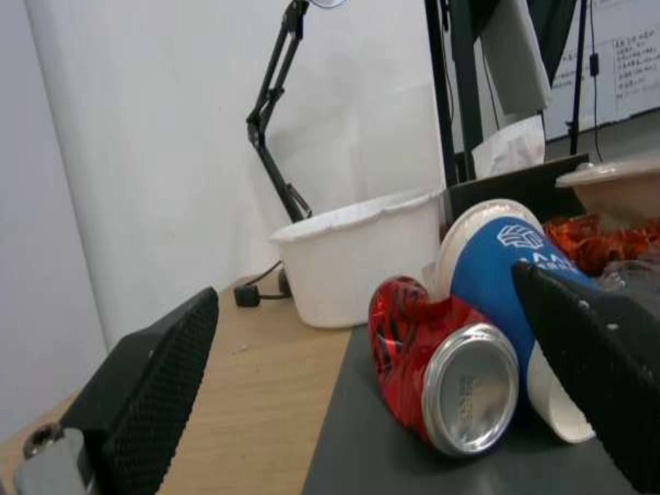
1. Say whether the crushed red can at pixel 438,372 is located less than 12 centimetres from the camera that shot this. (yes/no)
No.
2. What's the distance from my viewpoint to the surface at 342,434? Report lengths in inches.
Roughly 9.0 inches.
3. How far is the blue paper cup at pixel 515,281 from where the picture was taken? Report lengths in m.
Roughly 0.114 metres.
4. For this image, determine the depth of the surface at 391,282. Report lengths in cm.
Roughly 27.7 centimetres.
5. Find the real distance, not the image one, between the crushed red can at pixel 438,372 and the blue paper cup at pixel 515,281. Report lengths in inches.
Roughly 2.7 inches.
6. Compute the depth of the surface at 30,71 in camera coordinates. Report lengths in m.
Roughly 0.819 metres.
